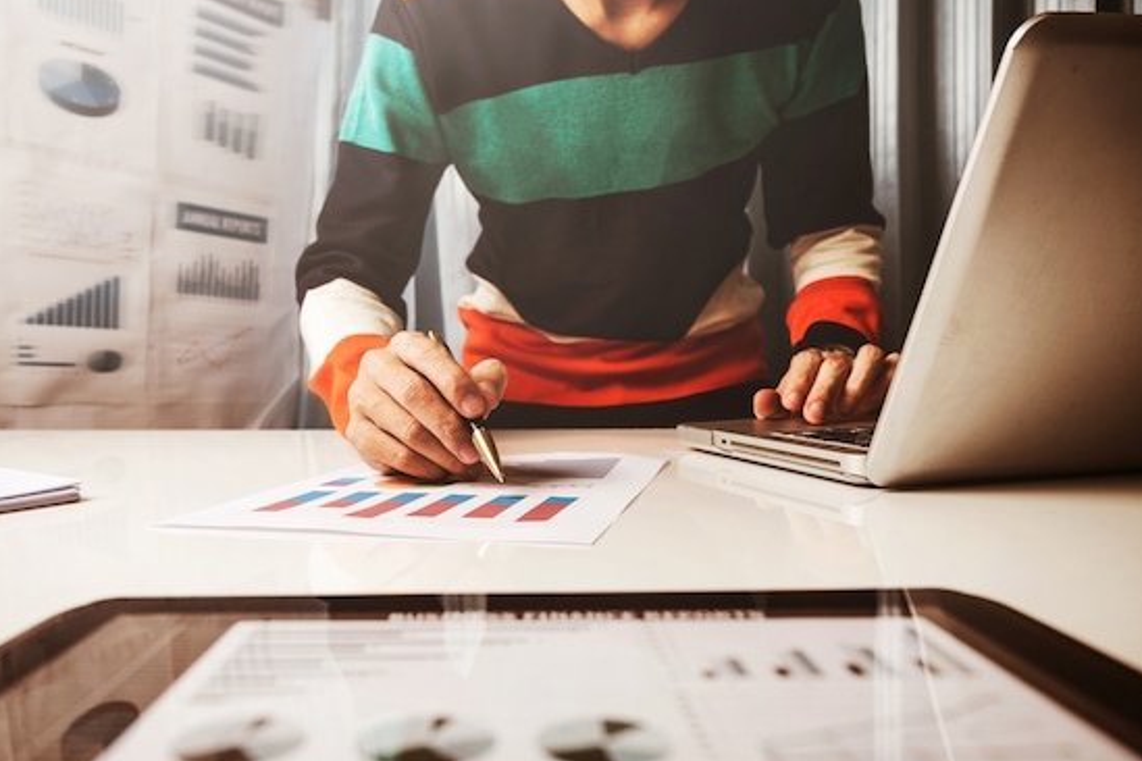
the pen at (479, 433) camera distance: 803 mm
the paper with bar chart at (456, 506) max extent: 333 mm
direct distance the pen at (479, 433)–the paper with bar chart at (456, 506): 89 mm
